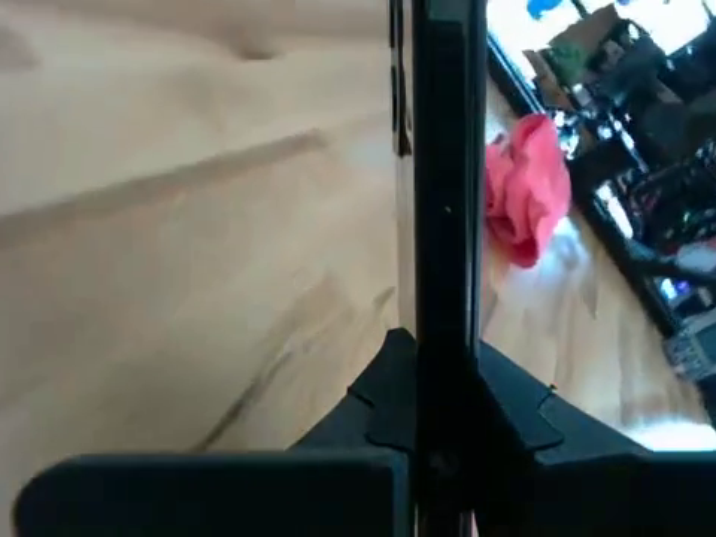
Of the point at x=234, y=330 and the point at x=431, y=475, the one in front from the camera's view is the point at x=431, y=475.
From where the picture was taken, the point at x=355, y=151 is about 278 millimeters away.
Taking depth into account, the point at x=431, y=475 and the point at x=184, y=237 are 126 millimeters apart.
